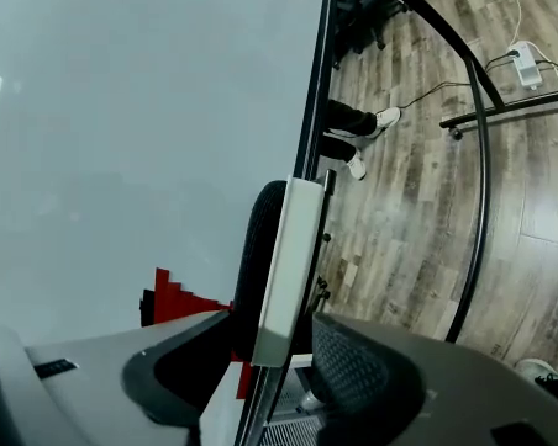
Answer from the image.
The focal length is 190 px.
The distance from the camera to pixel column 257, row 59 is 125 millimeters.
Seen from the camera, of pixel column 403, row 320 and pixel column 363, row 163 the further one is pixel column 363, row 163.
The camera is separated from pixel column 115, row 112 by 98 millimeters.
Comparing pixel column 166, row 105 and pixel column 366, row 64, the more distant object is pixel column 366, row 64.
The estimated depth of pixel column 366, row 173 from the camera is 1146 millimeters.
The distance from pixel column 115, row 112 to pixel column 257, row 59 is 119 millimeters.
